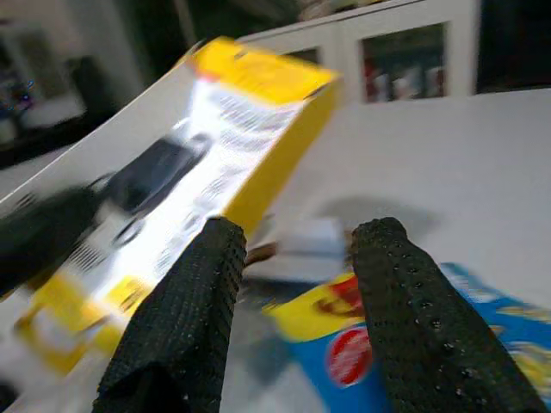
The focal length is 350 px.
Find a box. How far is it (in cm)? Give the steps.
Pixel: (228, 122)
Edge pixels: (31, 299), (303, 63)
Span in pixels = √((303 - 31)² + (299 - 63)²) = 360 px
Actual span ≈ 20.8 cm
Distance from the camera = focal length × actual span / span in pixels = 350 × 20.8 / 360 = 20.2 cm
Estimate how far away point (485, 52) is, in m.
0.94
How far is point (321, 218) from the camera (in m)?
0.33
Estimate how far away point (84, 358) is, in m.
0.21
